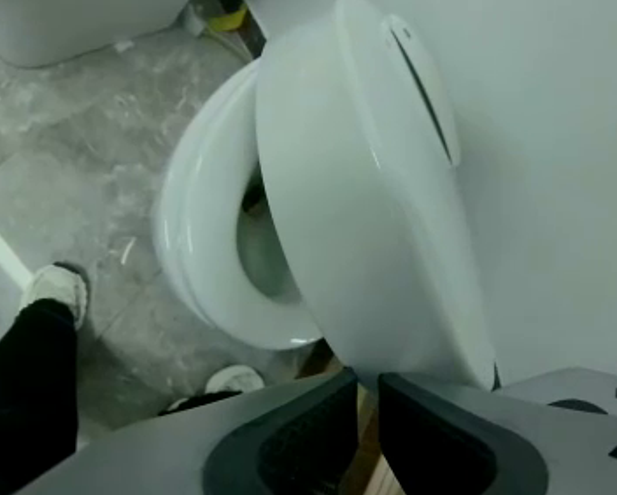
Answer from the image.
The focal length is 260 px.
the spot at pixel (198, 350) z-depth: 25 in
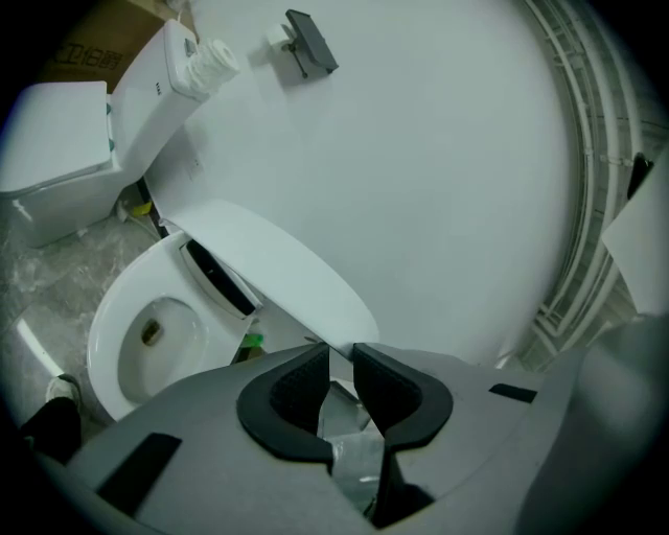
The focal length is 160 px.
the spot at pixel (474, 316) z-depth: 34 in
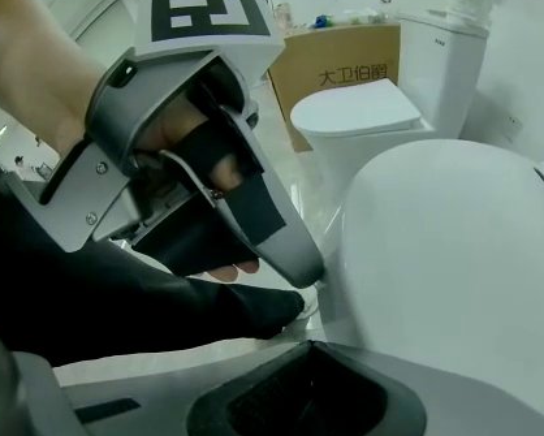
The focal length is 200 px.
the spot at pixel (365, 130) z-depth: 22 in
